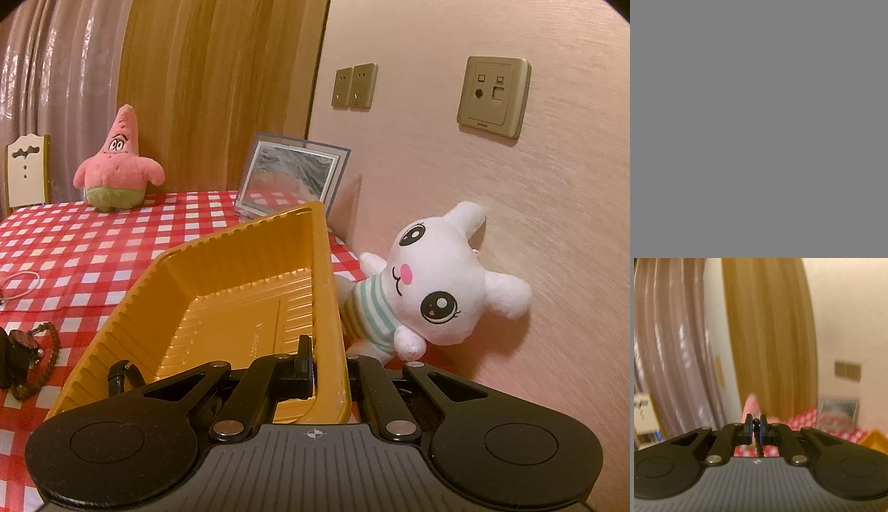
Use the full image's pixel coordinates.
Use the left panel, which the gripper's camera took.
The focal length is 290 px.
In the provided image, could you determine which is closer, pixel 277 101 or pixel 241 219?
pixel 241 219

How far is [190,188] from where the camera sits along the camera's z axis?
69.4 cm

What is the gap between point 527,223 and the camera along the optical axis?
8.26 inches

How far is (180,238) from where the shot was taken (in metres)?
0.483

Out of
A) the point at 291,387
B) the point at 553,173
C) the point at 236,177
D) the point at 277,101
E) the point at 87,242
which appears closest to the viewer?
the point at 291,387

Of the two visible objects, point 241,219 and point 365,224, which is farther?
point 241,219

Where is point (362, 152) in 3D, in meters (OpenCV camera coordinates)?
(0.085, -0.211, 0.484)

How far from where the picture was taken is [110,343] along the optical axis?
7.09 inches

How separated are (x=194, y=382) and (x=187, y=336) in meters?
0.189

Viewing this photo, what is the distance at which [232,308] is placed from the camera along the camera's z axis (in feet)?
0.877

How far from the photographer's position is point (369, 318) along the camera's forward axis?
10.45 inches

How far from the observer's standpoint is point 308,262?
285mm

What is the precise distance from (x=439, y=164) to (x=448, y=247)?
0.147 metres

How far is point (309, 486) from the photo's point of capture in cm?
4.1

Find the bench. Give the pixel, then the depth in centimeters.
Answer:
(98, 251), 40.8 centimeters

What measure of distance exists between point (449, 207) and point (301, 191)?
272mm

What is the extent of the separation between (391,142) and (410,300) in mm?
280

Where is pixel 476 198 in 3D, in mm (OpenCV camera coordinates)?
(170, -78, 265)
